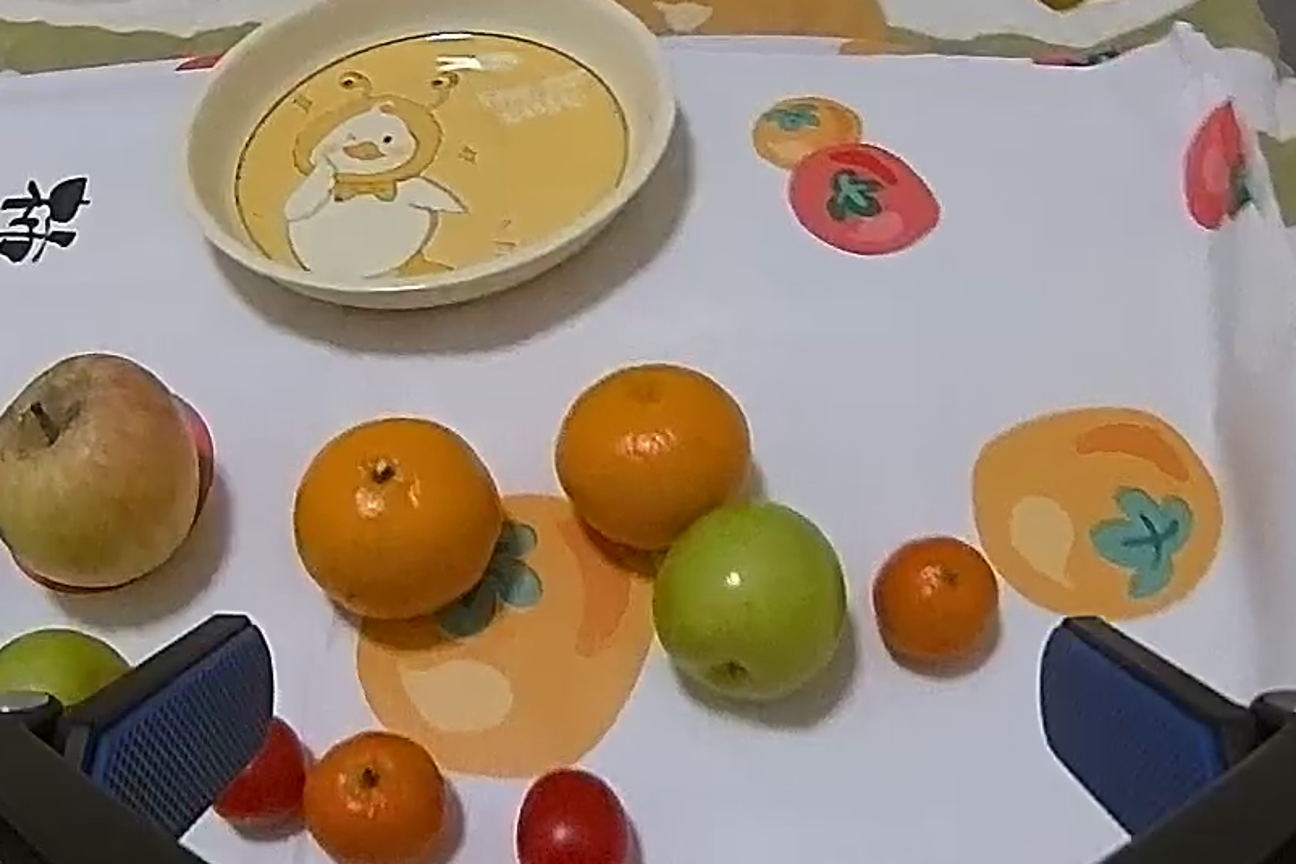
If you read the photo like a line of Hebrew text, does the duck plate at [435, 142] come after or before the middle?
After
If someone named the wrong side of the green fruit at [753, 598] for the apple at [91, 490] from the camera's view, which side would a correction say: left or right?
Left
